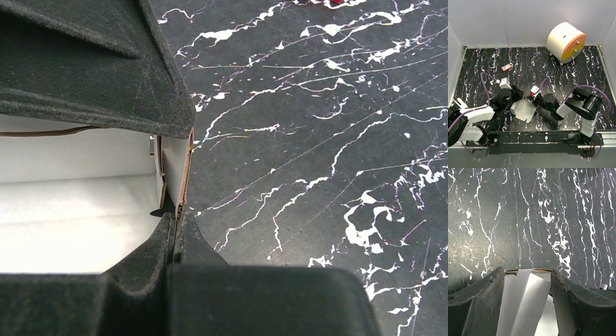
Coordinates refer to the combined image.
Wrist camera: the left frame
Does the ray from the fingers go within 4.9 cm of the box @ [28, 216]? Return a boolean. false
